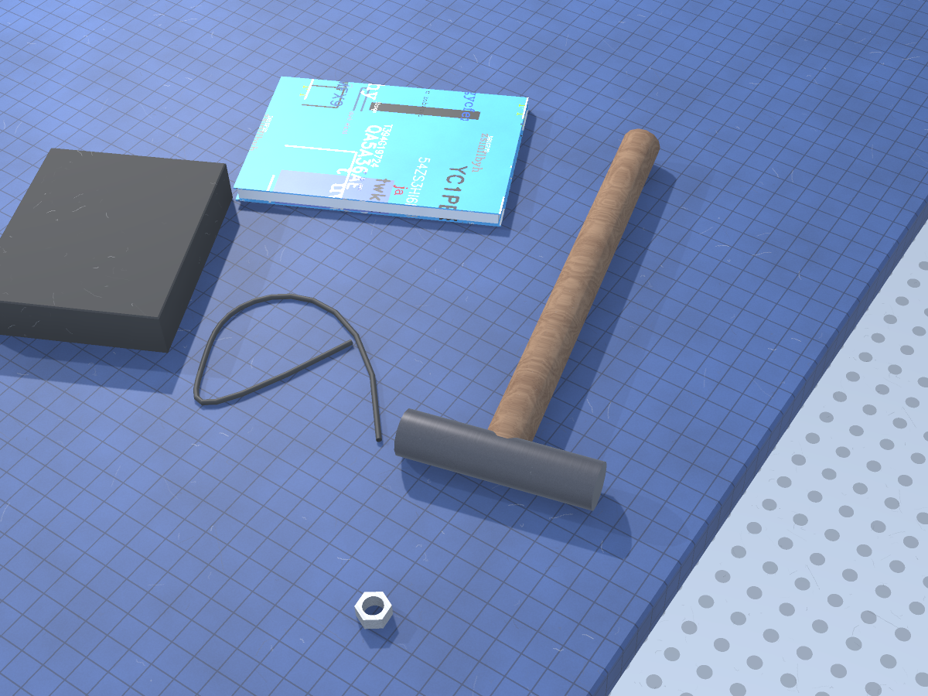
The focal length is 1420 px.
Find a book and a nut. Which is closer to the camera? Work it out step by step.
Book: pixel (386, 151), depth ≈ 93.3 cm
Nut: pixel (371, 601), depth ≈ 70.9 cm
Comparison: 70.9 < 93.3
Answer: nut
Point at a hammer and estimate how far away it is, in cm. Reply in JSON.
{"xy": [543, 363], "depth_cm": 78.5}
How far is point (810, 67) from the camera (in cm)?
99.7
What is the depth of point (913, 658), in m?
1.511
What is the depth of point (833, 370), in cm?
178.7
